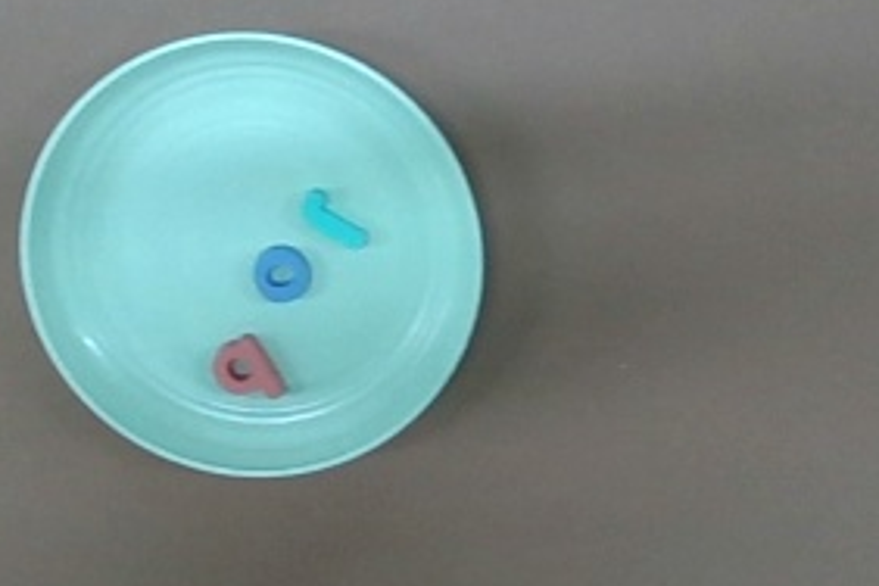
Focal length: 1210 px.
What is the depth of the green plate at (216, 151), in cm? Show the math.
Actual size ≈ 19.7 cm
Opposite edges: (23, 255), (481, 255)
Size in pixels = 481 - 23 = 458 px
Distance = focal length * actual size / size in pixels = 1210 * 19.7 / 458 = 52.0 cm
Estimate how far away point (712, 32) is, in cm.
51.6
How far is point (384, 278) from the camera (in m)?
0.539
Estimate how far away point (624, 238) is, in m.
0.540
